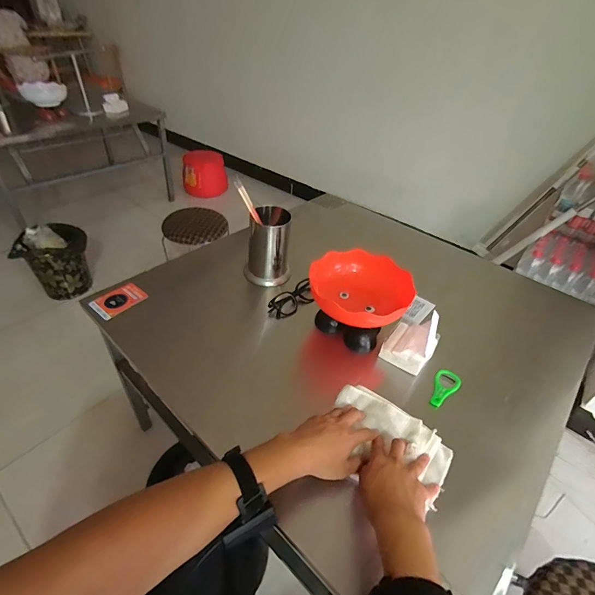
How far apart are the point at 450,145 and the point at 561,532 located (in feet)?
6.312

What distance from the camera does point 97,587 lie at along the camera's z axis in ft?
0.968

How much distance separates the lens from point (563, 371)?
74.9 cm

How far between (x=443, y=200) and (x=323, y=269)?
1.803 metres

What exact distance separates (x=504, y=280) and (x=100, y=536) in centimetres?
91.4

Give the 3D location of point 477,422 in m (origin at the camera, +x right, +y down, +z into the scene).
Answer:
(0.419, 0.290, 0.814)

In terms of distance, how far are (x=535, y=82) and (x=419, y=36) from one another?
0.635 m

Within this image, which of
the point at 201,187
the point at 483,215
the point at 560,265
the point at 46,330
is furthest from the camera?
the point at 201,187

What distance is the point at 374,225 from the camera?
1029 millimetres

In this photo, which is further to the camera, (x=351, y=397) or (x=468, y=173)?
(x=468, y=173)

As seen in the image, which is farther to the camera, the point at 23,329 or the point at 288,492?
the point at 23,329

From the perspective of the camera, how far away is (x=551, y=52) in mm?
1550

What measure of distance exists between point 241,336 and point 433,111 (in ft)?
6.037

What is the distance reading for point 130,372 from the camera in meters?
0.939

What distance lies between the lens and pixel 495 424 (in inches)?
30.97

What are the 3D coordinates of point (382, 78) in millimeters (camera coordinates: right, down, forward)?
(520, -1334, 2131)

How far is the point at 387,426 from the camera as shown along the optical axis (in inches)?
23.44

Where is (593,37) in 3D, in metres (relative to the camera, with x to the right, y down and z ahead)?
(1.206, -1.057, 1.426)

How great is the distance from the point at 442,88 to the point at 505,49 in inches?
13.40

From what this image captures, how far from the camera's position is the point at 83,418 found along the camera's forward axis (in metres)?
1.202

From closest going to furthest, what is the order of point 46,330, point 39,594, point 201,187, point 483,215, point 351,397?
1. point 39,594
2. point 351,397
3. point 46,330
4. point 483,215
5. point 201,187

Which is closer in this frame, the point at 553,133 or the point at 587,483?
the point at 587,483

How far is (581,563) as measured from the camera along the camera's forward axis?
0.706 m
